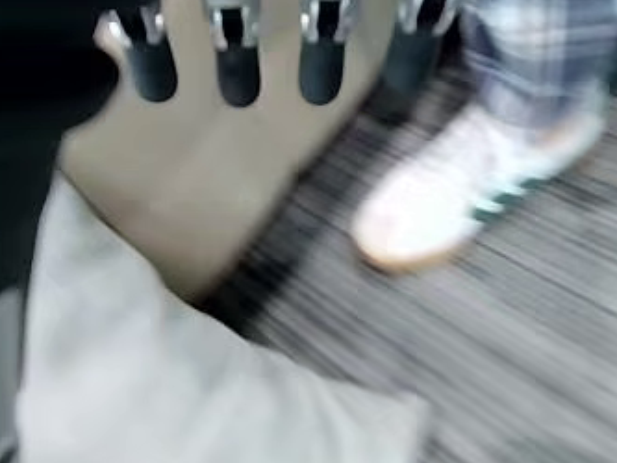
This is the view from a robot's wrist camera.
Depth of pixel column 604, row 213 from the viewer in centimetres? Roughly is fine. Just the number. 62
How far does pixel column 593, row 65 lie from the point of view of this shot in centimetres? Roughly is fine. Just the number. 52
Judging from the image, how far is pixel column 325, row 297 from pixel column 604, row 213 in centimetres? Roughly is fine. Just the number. 31
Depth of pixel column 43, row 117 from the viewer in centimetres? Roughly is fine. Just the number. 6
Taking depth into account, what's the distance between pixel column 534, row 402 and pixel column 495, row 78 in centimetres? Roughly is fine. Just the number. 30
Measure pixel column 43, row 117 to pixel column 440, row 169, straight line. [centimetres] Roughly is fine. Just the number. 61
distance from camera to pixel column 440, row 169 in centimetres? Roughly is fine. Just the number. 65
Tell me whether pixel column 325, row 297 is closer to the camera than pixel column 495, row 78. Nope
